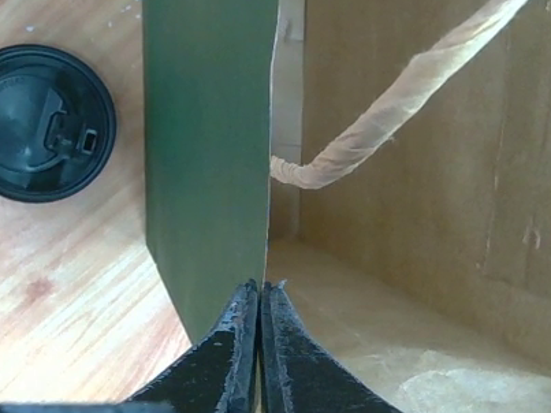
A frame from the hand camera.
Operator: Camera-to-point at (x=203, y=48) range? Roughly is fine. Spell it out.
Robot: Twenty centimetres.
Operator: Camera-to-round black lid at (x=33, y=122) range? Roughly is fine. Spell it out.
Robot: Thirty-five centimetres.
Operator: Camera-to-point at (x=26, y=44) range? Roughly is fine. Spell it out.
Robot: Thirty-six centimetres.
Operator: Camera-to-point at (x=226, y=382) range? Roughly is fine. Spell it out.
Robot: Eight centimetres.
